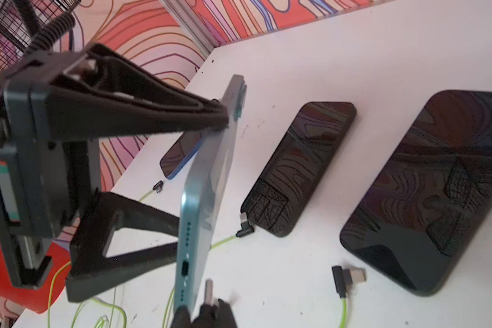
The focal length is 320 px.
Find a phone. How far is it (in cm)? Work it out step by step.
Pixel: (421, 210)
Edges: (398, 145), (491, 204)
Size in pixels = √((491 − 398)² + (204 − 145)²) = 110 px
Physical size ≈ 7.6 cm
Distance = focal length × physical size ÷ size in pixels = 320 × 7.6 ÷ 110 = 22.1 cm
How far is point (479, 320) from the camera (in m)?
0.173
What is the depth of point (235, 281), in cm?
30.4
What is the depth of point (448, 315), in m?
0.182
